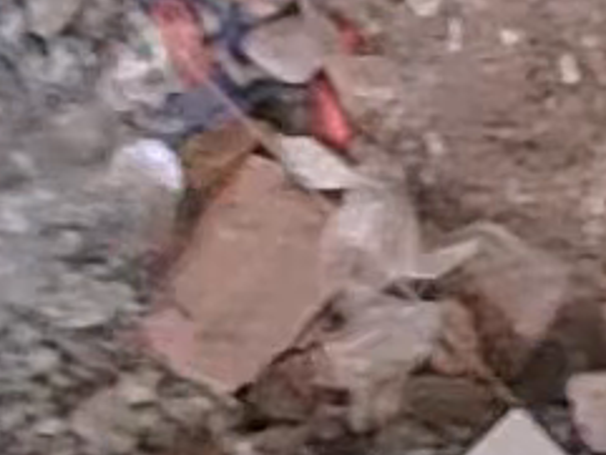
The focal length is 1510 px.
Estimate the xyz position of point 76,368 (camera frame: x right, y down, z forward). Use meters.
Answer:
(-0.134, 0.083, 0.890)

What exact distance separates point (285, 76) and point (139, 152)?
0.321ft

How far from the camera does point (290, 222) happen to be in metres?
0.875

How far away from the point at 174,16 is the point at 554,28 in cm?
23.0

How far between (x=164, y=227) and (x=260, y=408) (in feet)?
0.392

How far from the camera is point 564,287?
0.890m

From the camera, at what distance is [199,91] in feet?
2.911

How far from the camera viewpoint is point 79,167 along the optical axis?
2.917 ft

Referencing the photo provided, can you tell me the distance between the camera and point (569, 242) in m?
0.903

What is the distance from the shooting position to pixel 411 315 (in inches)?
34.28

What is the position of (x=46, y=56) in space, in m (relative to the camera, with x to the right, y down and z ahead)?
(-0.158, -0.106, 0.923)

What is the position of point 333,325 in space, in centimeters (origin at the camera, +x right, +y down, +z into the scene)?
(1.8, 5.7, 89.1)

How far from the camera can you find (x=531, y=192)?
2.994ft

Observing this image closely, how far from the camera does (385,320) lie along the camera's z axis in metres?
0.870

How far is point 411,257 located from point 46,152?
0.739 feet

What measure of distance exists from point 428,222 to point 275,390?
13.5 cm

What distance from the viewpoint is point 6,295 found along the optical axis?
890 mm

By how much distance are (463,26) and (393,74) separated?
0.057 metres
